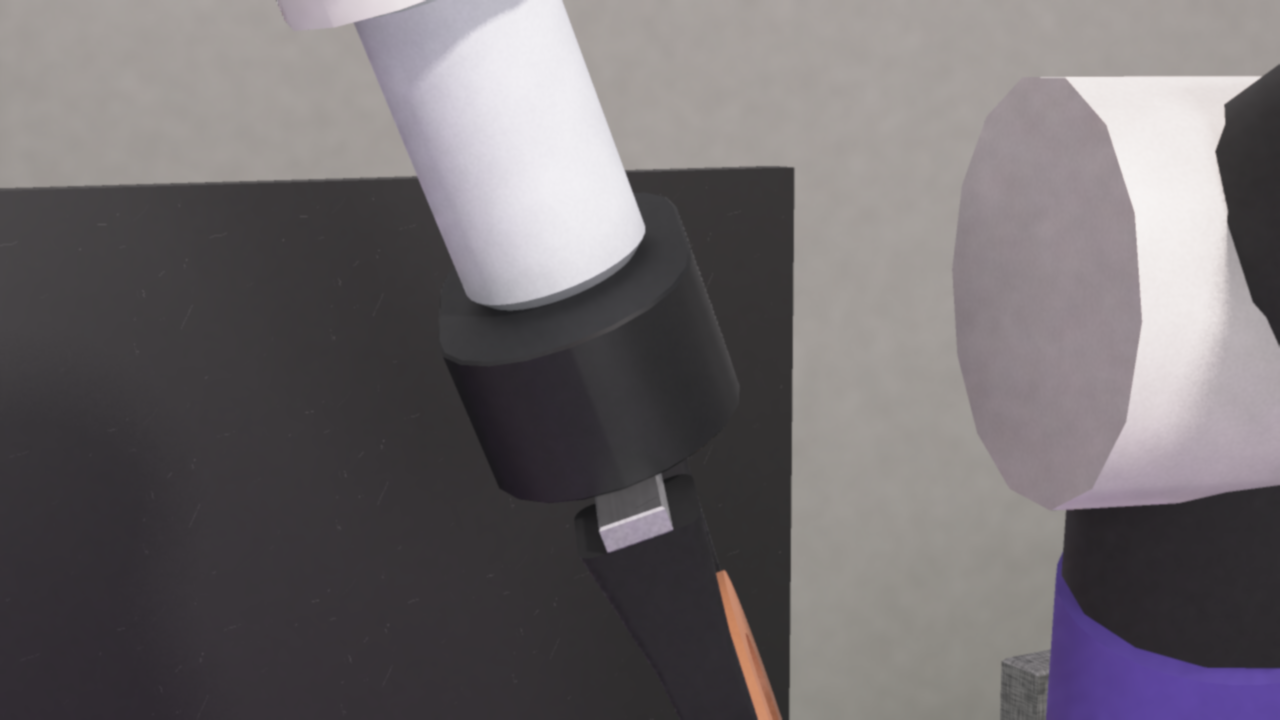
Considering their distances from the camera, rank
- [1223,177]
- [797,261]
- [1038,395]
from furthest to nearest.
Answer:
[797,261] > [1038,395] > [1223,177]

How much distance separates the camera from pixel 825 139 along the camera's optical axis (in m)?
3.283

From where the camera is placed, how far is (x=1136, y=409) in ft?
1.039

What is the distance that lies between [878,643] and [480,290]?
3.167 metres

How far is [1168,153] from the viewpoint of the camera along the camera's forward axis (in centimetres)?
32.0

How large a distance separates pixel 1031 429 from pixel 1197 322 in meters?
0.050

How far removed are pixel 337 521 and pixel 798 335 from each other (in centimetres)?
254.4

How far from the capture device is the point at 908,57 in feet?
10.888

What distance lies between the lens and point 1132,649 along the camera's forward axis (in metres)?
0.376

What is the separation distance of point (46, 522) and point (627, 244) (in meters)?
0.444

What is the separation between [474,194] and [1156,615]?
6.38 inches

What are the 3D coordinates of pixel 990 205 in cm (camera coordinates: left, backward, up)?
(-7.1, -37.0, 3.1)

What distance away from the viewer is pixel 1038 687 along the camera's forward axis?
187.9cm

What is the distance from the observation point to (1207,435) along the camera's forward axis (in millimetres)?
325

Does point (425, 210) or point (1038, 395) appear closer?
point (1038, 395)

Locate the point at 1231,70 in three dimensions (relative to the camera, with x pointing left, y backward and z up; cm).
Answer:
(-115.4, -357.1, 56.5)

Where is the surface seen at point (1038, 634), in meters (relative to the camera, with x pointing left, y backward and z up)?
(-0.783, -3.595, -0.539)

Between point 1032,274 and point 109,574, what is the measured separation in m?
0.520

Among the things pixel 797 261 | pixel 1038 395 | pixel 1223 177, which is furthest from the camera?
pixel 797 261

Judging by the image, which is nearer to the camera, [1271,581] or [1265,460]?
[1265,460]

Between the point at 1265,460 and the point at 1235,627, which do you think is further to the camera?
the point at 1235,627

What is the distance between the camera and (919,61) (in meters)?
3.328

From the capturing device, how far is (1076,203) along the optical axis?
33.3 centimetres
